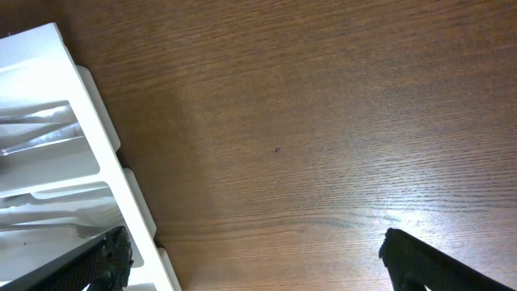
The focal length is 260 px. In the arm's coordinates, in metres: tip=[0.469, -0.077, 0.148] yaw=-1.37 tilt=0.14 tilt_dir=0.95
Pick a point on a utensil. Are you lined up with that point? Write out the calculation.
Utensil: pixel (60, 114)
Spot straight below the gripper: (273, 128)
Gap right in the picture ≈ -0.211 m
Gap up in the picture ≈ 0.008 m
Picture right, in the arm's axes = (cos(yaw), sin(yaw)) = (cos(-1.37), sin(-1.37)) = (0.199, -0.980)
Picture up, in the arm's axes = (-sin(yaw), cos(yaw)) = (0.980, 0.199)
Move = gap right × picture right + gap up × picture up = -0.211 × (0.199, -0.980) + 0.008 × (0.980, 0.199) = (-0.034, 0.208) m
Target = tip + move = (0.469, -0.077) + (-0.034, 0.208) = (0.435, 0.131) m
Length of the move = √((-0.034)² + 0.208²) = 0.211 m
Lined up (within 0.02 m)? 0.211 ≥ 0.02, so no
